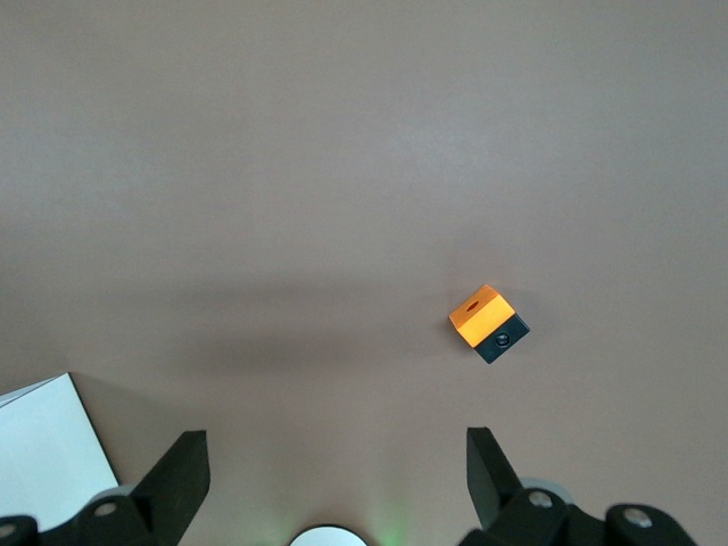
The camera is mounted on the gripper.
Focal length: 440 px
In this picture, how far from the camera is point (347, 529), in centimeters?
70.7 cm

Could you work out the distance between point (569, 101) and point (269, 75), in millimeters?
408 mm

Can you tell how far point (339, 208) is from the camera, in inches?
24.6 in

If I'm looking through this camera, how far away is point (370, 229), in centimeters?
62.7 cm

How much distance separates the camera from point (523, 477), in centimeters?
66.4 cm

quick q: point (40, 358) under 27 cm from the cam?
no

